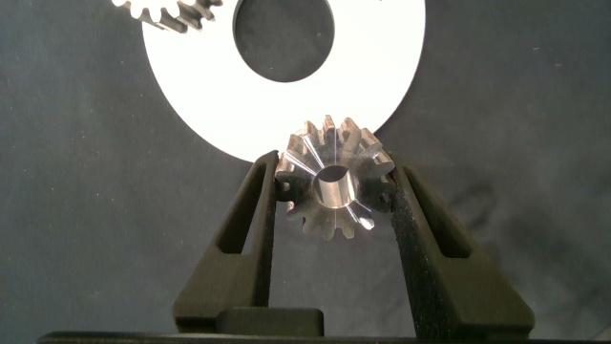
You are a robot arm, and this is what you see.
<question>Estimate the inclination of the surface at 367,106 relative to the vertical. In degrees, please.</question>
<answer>86 degrees</answer>
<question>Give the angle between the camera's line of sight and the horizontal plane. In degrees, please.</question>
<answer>75 degrees</answer>
